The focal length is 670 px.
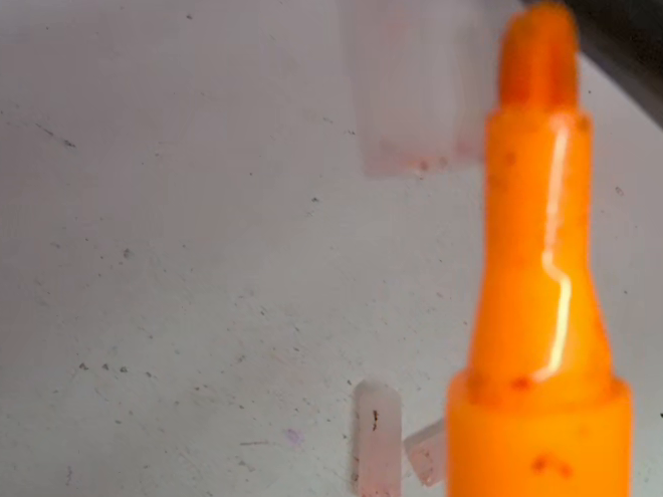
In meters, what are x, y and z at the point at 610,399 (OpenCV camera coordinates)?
(0.020, 0.010, 0.046)

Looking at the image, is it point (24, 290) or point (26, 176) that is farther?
point (26, 176)

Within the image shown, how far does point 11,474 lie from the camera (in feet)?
0.75

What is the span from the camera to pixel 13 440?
0.766 ft

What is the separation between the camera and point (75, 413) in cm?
24.1

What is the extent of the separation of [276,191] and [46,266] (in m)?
0.09

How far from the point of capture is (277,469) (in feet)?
0.80

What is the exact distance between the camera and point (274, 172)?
12.28 inches

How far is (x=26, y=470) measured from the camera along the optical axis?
0.23m

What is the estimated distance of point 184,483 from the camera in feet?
0.77

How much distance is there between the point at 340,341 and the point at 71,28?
0.538 ft

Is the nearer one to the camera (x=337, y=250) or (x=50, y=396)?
(x=50, y=396)

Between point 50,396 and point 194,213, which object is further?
point 194,213

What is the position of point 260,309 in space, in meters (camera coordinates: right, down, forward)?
(-0.024, 0.023, 0.275)

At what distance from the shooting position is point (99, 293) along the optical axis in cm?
26.5

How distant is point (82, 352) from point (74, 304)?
0.68 inches

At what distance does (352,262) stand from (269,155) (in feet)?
0.19

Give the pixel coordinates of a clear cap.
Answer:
[413,35]
